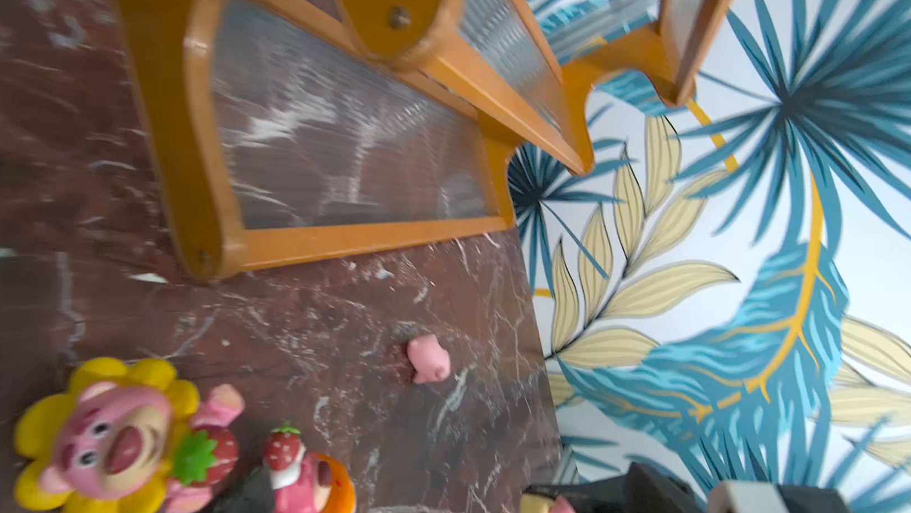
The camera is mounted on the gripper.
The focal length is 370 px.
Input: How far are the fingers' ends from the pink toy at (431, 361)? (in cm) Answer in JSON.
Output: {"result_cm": 24.4}
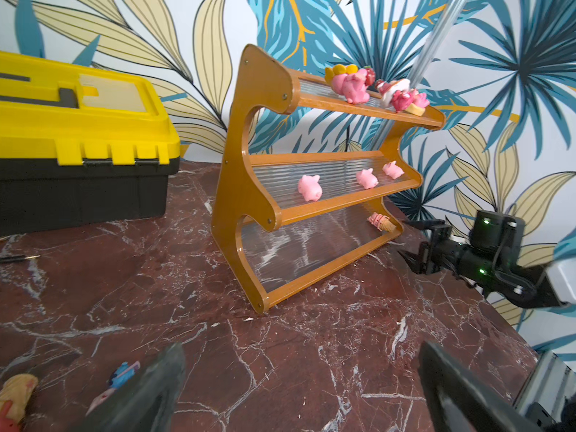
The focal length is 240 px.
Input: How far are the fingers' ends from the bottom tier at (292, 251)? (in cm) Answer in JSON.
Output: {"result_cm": 42.2}
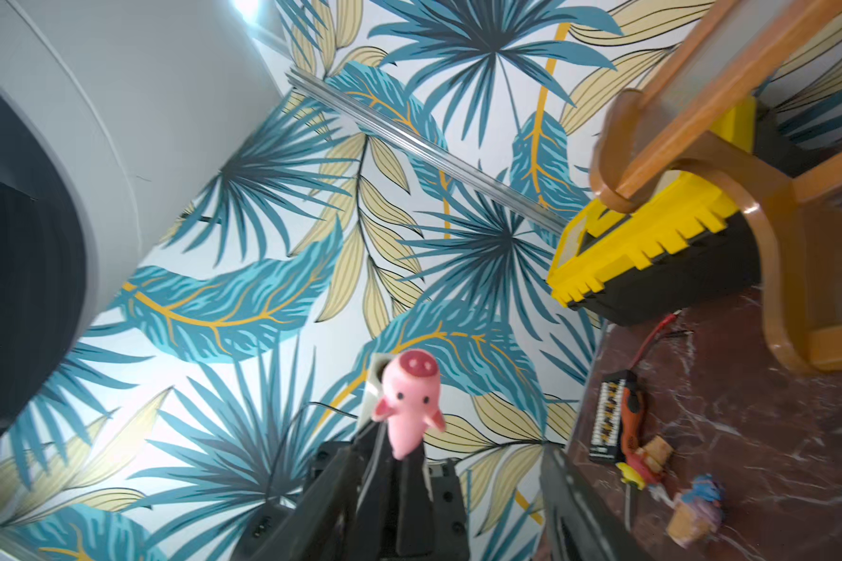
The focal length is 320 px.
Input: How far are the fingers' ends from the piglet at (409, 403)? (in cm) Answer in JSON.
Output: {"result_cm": 4.4}
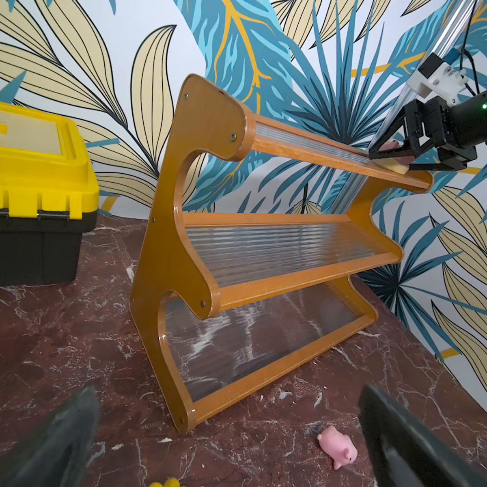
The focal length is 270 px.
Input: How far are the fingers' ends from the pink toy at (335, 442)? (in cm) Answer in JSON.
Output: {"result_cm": 34.7}
